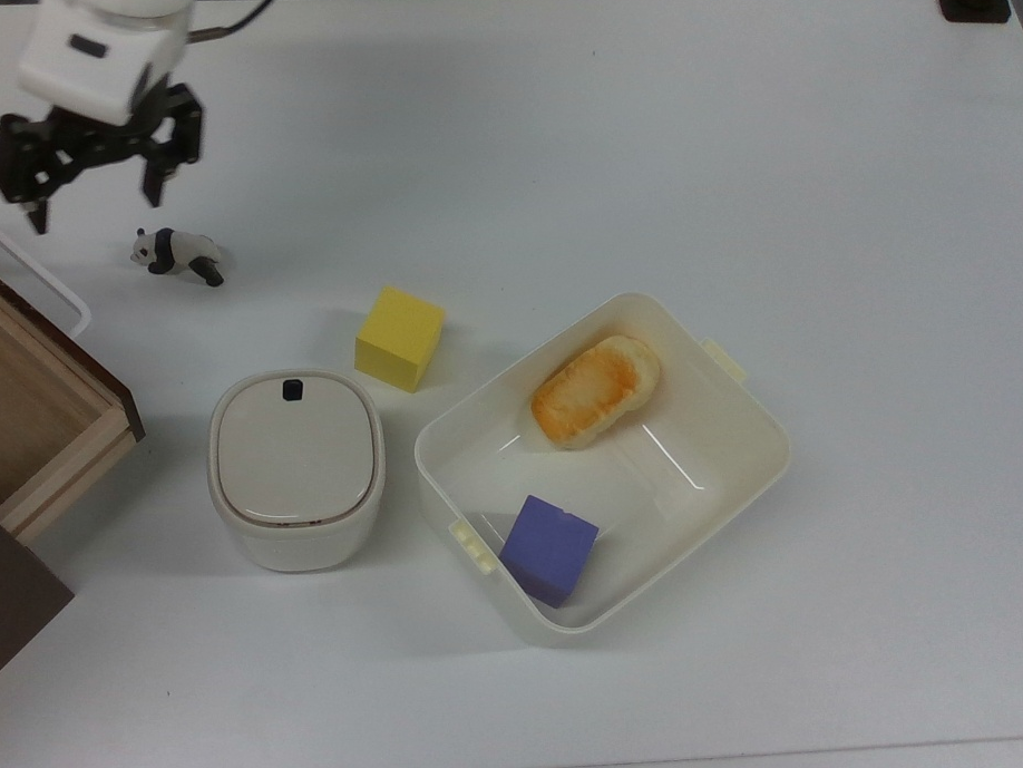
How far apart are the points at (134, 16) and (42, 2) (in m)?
0.052
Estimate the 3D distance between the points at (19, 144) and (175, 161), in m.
0.137
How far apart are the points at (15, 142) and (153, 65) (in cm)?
11.8
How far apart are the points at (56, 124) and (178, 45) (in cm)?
11.1
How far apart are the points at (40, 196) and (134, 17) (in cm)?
17.6
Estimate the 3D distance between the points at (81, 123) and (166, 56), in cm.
8.2
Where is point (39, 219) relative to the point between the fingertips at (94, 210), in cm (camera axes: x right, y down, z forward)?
-2.7, 1.3, -4.4
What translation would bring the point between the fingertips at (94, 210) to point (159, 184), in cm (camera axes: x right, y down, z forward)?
5.0, -2.0, 0.2
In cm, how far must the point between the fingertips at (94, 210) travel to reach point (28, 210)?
6.2
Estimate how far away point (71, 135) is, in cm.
66.5
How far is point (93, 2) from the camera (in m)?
0.563
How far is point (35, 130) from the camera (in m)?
0.653
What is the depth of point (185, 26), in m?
0.607
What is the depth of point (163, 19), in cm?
58.2
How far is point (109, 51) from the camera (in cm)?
56.9
